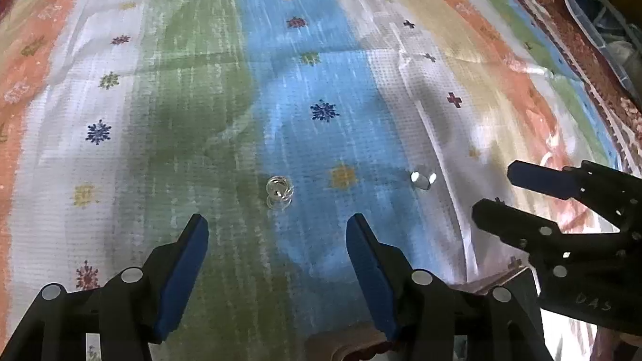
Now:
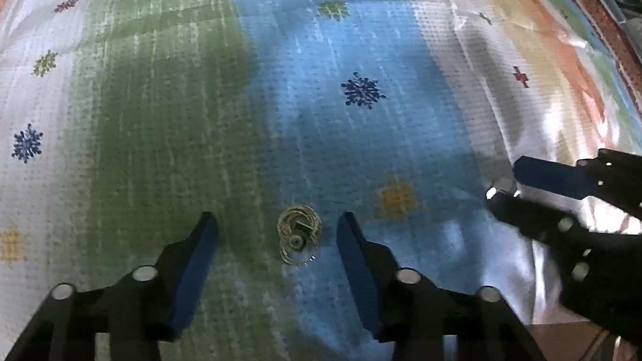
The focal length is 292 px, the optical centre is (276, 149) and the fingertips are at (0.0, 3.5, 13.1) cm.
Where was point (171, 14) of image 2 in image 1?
[201, 56]
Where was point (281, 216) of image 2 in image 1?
[269, 181]
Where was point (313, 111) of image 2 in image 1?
[292, 122]
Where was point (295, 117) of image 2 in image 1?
[280, 126]
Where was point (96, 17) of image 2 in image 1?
[147, 53]
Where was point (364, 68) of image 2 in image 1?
[327, 97]
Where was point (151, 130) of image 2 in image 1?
[190, 129]
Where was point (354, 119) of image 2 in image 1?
[317, 128]
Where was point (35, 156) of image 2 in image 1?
[105, 140]
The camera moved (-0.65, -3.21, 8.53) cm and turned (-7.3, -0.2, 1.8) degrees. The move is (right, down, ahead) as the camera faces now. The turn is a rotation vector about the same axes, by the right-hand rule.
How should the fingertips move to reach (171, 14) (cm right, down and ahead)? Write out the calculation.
Same point in image 1: (201, 56)
Lens distortion: too large to triangulate
Depth: about 15.8 cm
Right of the camera: about -6.5 cm
Down from the camera: about -8.3 cm
From the fingertips = (right, down, depth) - fingertips = (-6.5, -8.3, 15.8) - (0.0, 3.5, 13.1) = (-6.5, -11.8, 2.7) cm
Between the fingers? no
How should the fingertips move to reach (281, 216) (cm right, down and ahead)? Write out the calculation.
Same point in image 1: (269, 181)
Lens distortion: small
Corrected for the turn = (269, 181) rotated by (7.3, 0.2, -1.8) degrees = (270, 144)
Disparity in y = 144 - 216 = -72 px
Pixels from centre = 144 - 149 = -5 px
Depth = (focal length * move down - pixels from centre * move ahead) / disparity = (292 * (-3.21) - (-5) * 8.53) / (-72) = (-937.32 - (-42.65)) / (-72) = -894.67 / (-72) = 12.4 cm
Right of the camera = (x - centre x) * depth / focal length = (281 - 276) * 12.4 / 292 = 0.2 cm
Down from the camera = (y - centre y) * depth / focal length = (216 - 149) * 12.4 / 292 = 2.8 cm
From the fingertips = (right, down, depth) - fingertips = (0.2, 2.8, 12.4) - (0.0, 3.5, 13.1) = (0.2, -0.7, -0.7) cm
Between the fingers? yes
